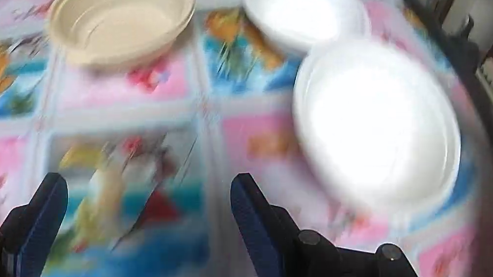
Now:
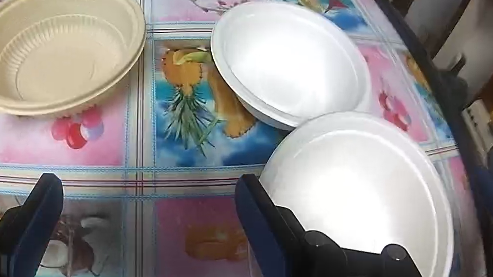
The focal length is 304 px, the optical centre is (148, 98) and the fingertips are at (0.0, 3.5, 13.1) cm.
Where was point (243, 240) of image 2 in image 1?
[293, 140]
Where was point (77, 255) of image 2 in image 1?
[163, 168]
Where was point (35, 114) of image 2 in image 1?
[113, 66]
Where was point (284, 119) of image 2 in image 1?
[307, 49]
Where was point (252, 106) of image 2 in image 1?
[282, 44]
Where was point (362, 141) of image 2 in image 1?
[367, 62]
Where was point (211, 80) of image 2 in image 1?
[247, 32]
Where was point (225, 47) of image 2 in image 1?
[254, 4]
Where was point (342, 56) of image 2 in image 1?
[346, 5]
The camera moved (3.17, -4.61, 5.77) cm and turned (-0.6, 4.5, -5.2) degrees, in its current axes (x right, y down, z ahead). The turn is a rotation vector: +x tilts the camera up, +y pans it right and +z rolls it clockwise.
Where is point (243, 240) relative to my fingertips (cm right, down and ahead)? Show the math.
Same point in image 1: (293, 140)
Lens distortion: too large to triangulate
Estimated depth ≈ 16.5 cm
Right of the camera ≈ 5.8 cm
Down from the camera ≈ 8.7 cm
Offset = (right, down, depth) - fingertips = (5.8, 8.7, 16.5) - (0.0, 3.5, 13.1) = (5.8, 5.2, 3.4) cm
Between the fingers? no
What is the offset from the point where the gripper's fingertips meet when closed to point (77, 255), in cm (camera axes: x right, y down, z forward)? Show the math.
Same point in image 1: (163, 168)
Lens distortion: too large to triangulate
Estimated depth ≈ 16.2 cm
Right of the camera ≈ -4.3 cm
Down from the camera ≈ 9.4 cm
Offset = (right, down, depth) - fingertips = (-4.3, 9.4, 16.2) - (0.0, 3.5, 13.1) = (-4.3, 5.9, 3.1) cm
Between the fingers? no
